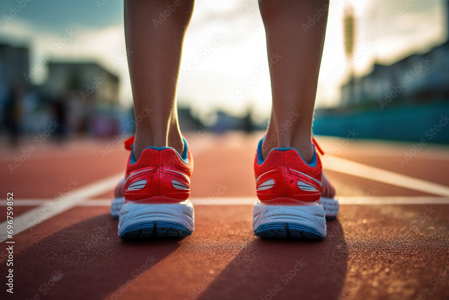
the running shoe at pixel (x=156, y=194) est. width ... 86 millimetres
